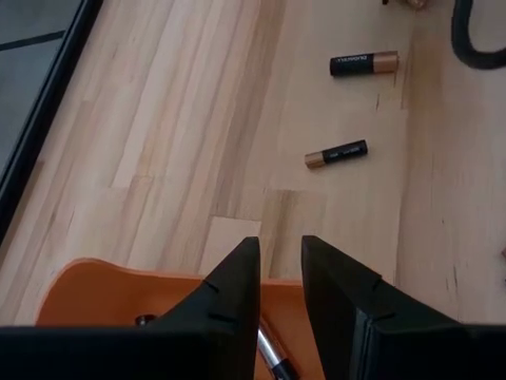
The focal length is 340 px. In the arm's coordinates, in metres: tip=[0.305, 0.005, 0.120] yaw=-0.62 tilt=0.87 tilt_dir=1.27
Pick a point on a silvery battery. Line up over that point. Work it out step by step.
Silvery battery: at (270, 349)
Where the gripper would land: (331, 305)
Gap right in the picture ≈ -0.036 m
Gap up in the picture ≈ -0.025 m
Picture right, in the arm's axes = (cos(yaw), sin(yaw)) = (cos(-0.62), sin(-0.62)) = (0.814, -0.581)
Picture up, in the arm's axes = (-sin(yaw), cos(yaw)) = (0.581, 0.814)
Move = gap right × picture right + gap up × picture up = -0.036 × (0.814, -0.581) + (-0.025) × (0.581, 0.814) = (-0.044, 0.001) m
New position = tip + move = (0.305, 0.005) + (-0.044, 0.001) = (0.261, 0.006) m
Length of the move = √((-0.044)² + 0.001²) = 0.044 m
Already lined up (within 0.02 m)? 0.044 ≥ 0.02, so no
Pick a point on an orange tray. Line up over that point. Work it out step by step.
Orange tray: at (116, 306)
Where the gripper would land: (331, 305)
Gap right in the picture ≈ -0.141 m
Gap up in the picture ≈ 0.003 m
Picture right, in the arm's axes = (cos(yaw), sin(yaw)) = (cos(-0.62), sin(-0.62)) = (0.814, -0.581)
Picture up, in the arm's axes = (-sin(yaw), cos(yaw)) = (0.581, 0.814)
Move = gap right × picture right + gap up × picture up = -0.141 × (0.814, -0.581) + 0.003 × (0.581, 0.814) = (-0.113, 0.084) m
New position = tip + move = (0.305, 0.005) + (-0.113, 0.084) = (0.192, 0.089) m
Length of the move = √((-0.113)² + 0.084²) = 0.141 m
Already lined up (within 0.02 m)? 0.141 ≥ 0.02, so no
